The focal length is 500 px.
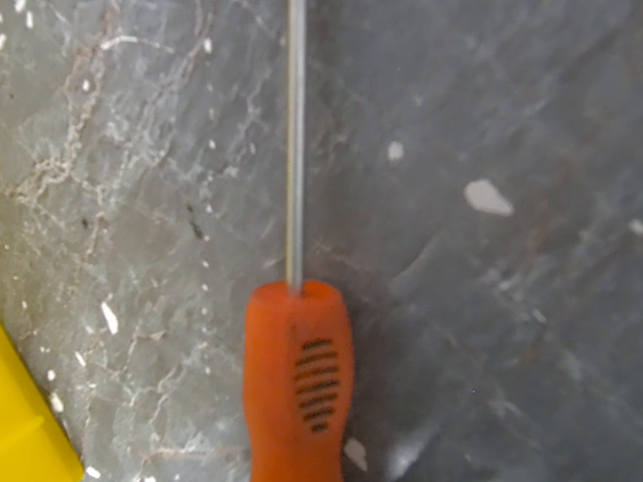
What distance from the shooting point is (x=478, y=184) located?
72 mm

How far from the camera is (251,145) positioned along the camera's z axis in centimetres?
8.6

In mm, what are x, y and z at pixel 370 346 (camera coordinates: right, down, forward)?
(8, 17, 86)

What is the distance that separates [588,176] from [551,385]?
29mm

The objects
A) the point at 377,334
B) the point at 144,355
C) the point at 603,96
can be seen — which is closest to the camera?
the point at 603,96

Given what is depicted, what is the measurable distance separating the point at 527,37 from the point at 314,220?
0.130ft

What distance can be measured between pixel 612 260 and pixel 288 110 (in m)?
0.050

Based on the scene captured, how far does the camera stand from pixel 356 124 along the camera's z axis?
0.077 meters

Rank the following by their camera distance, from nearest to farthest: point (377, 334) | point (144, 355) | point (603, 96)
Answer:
point (603, 96)
point (377, 334)
point (144, 355)

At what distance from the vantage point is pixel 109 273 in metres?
0.109

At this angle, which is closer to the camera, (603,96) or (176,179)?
(603,96)

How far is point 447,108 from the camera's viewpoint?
0.071 metres

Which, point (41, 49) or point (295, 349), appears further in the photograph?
point (41, 49)

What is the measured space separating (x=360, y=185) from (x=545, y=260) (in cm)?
2.9

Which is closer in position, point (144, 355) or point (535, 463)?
point (535, 463)

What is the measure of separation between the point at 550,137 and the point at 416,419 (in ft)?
0.155

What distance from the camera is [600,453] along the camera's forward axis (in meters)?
0.074

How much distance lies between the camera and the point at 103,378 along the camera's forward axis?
0.389 feet

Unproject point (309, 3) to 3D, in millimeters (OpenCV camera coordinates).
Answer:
(-2, -33, 75)

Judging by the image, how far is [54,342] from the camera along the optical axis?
123 millimetres

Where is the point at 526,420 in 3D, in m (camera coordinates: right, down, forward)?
(0.031, 0.026, 0.077)

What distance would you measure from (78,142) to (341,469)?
3.19 inches

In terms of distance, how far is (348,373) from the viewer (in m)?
0.083
